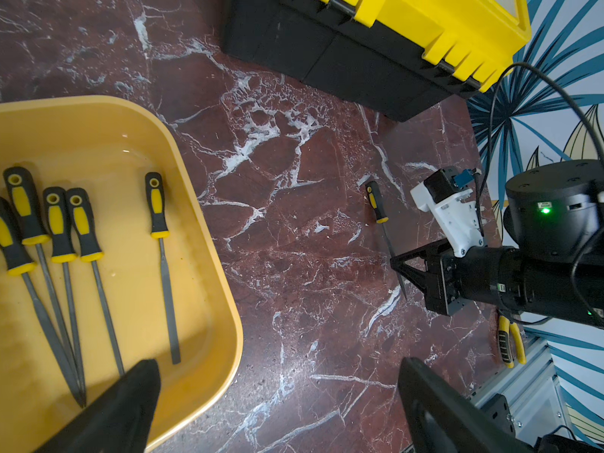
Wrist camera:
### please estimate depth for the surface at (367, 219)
Close to 40.1 cm.

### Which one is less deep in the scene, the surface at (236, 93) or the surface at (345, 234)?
The nearer one is the surface at (236, 93).

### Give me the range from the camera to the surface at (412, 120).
Approximately 49.8 cm.

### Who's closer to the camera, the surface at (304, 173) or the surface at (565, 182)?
It looks like the surface at (565, 182) is nearer.

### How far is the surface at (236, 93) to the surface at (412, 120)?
Just about 34.2 cm.

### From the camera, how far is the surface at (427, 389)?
About 8.2 cm.

